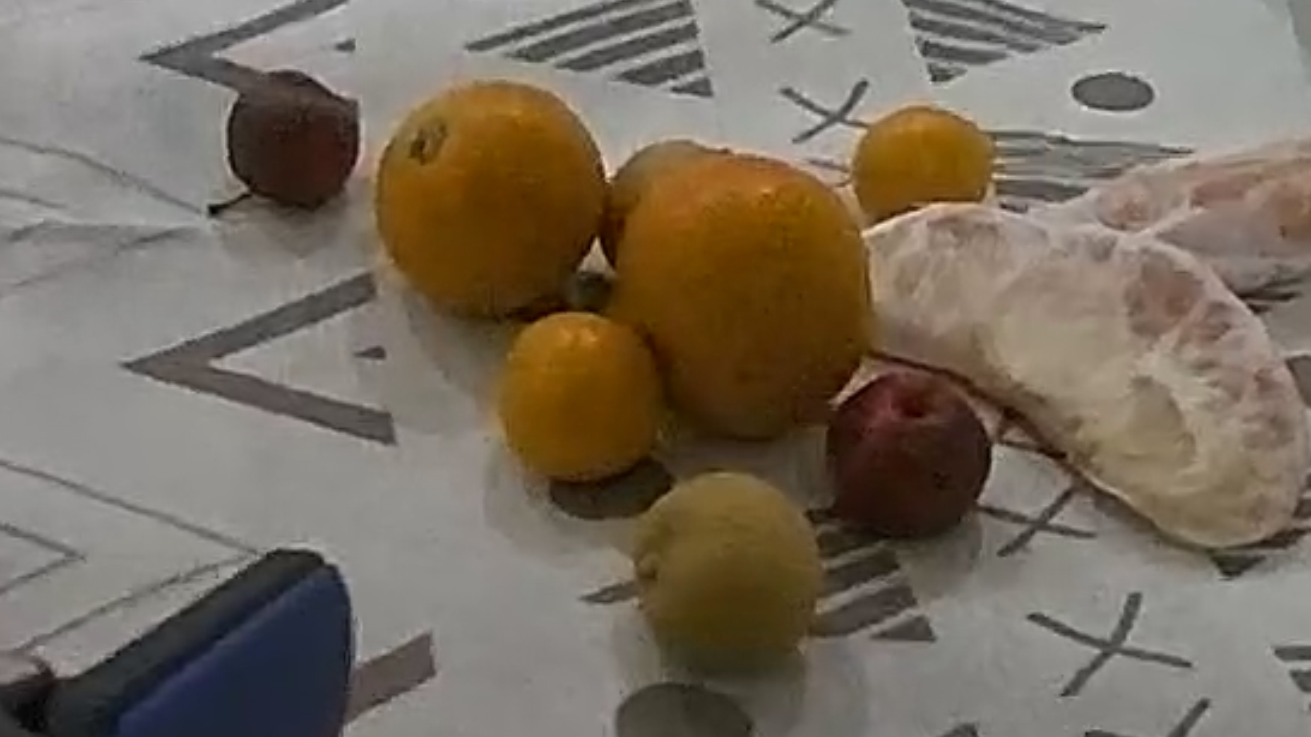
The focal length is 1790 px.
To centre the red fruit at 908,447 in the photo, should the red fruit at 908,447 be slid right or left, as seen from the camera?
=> left
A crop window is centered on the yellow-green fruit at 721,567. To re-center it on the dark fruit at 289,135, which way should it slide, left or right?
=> left
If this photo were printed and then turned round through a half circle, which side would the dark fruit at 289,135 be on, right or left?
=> right
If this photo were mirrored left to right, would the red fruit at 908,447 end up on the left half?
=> yes
